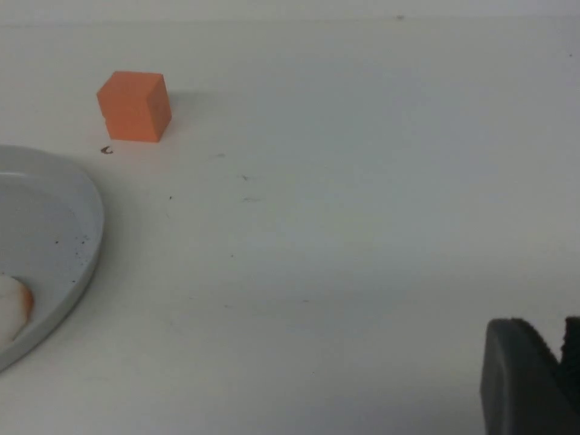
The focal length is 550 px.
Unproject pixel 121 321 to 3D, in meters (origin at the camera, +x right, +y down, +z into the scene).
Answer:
(-0.083, 0.051, 0.276)

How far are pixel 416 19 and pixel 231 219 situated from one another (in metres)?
0.327

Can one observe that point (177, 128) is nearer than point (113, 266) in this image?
No

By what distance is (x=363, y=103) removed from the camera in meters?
0.423

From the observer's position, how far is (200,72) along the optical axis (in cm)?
46.6

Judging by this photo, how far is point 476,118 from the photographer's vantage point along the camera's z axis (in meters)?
0.402

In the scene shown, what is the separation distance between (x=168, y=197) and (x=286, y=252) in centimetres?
8.8

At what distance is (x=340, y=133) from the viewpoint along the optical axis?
39.4 cm

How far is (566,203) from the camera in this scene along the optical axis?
32.9 centimetres

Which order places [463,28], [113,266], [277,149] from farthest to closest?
1. [463,28]
2. [277,149]
3. [113,266]

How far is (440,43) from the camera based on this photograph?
1.630 ft

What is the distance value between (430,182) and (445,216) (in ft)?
0.108

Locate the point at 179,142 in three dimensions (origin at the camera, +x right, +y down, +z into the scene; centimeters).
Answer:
(-7.7, -5.2, 39.0)

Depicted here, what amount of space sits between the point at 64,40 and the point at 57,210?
24.6 cm

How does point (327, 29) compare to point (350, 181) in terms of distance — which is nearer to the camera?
point (350, 181)

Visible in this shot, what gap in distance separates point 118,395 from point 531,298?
206mm

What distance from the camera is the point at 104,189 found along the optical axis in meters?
0.354

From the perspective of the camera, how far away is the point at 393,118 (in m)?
0.407

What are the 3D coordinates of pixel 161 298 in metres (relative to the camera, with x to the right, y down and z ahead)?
(-0.066, 0.042, 0.286)

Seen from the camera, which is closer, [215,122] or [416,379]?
[416,379]

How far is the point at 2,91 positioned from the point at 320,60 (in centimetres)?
25.5

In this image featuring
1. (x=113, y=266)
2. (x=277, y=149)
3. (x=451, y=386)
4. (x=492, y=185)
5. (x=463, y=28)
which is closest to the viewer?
(x=451, y=386)

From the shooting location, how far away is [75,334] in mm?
272
